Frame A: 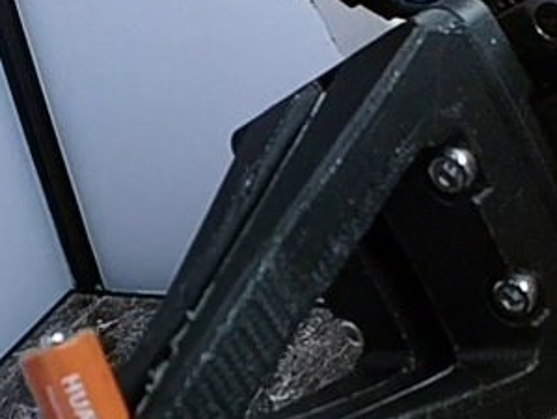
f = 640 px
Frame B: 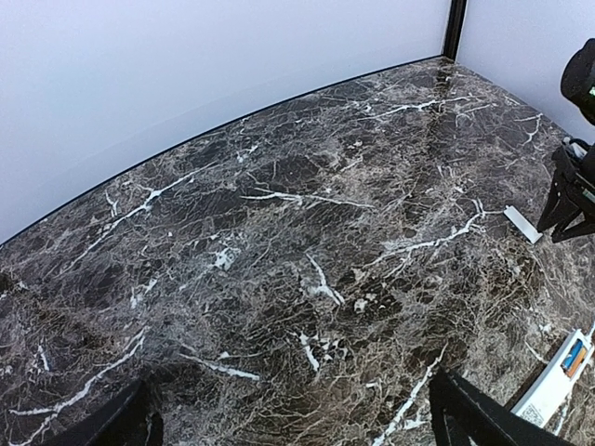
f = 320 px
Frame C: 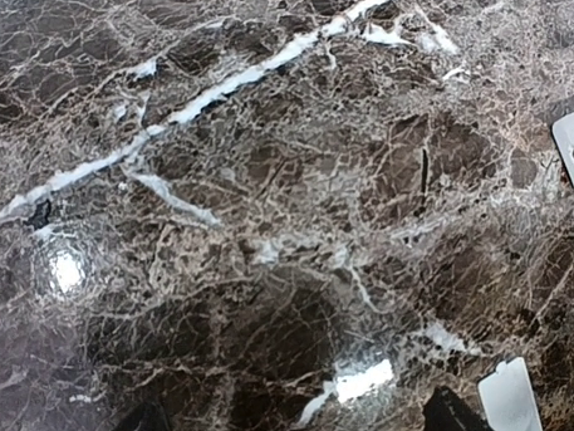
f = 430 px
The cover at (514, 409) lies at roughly one hundred fifty-one millimetres from the camera.
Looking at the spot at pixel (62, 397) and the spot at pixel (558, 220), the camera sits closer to the spot at pixel (62, 397).
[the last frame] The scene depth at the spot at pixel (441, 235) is one hundred fifty-seven millimetres.
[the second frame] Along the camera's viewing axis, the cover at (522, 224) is three hundred fifty-one millimetres out.
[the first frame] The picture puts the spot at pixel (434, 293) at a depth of ninety-nine millimetres.
